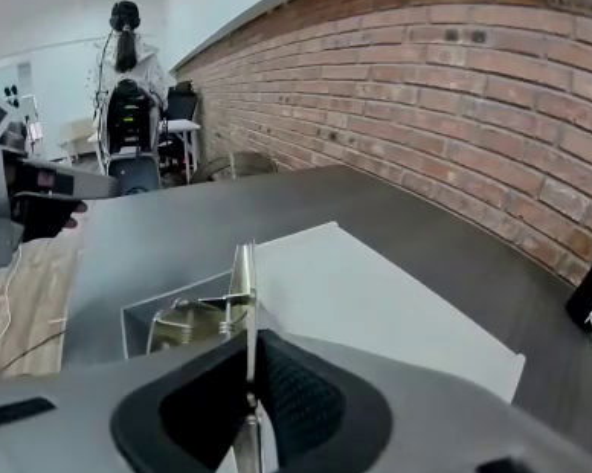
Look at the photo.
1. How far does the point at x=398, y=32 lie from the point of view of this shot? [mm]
about 508 mm
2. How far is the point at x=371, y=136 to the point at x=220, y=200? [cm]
about 53.9 cm
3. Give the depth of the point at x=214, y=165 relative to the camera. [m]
about 1.213 m
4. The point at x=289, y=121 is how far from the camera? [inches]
about 41.0 in
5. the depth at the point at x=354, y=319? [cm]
about 18.4 cm
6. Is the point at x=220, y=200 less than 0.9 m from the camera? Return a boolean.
true
